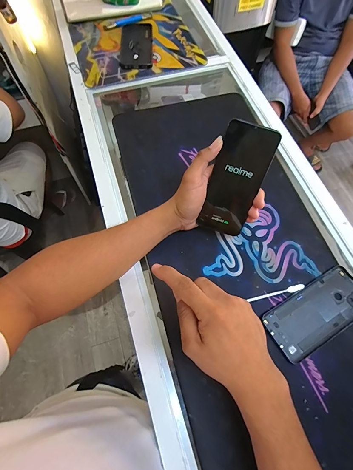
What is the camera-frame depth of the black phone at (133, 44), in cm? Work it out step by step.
Edges: (136, 23), (136, 69)
Real size across the line of sight ≈ 11.5 cm
Size in pixels = 69 − 23 = 46 px
Focal length ≈ 250 px
Depth = focal length × real size ÷ size in pixels = 250 × 11.5 ÷ 46 = 62.5 cm
